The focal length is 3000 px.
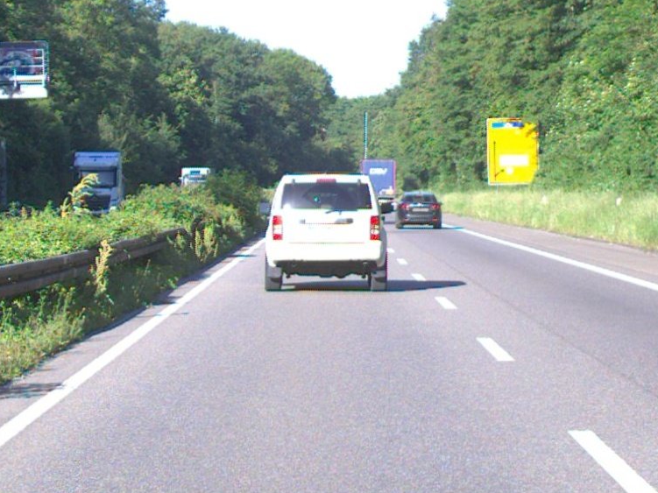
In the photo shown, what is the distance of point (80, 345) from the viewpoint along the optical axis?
27.6m

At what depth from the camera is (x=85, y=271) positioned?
111ft

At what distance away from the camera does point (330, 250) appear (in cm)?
4321

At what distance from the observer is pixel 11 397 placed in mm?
21575

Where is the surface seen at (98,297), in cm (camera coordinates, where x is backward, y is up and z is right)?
(-3333, -56, -256)

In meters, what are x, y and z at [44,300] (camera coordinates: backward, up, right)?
(-30.91, -0.55, -2.93)

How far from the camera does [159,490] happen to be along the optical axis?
15080mm

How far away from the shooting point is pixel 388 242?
1703 inches

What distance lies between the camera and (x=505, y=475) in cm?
1586

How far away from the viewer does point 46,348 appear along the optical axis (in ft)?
84.5

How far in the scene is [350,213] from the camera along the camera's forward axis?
43251mm

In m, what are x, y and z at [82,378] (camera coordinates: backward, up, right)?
(-23.75, -1.04, -1.94)
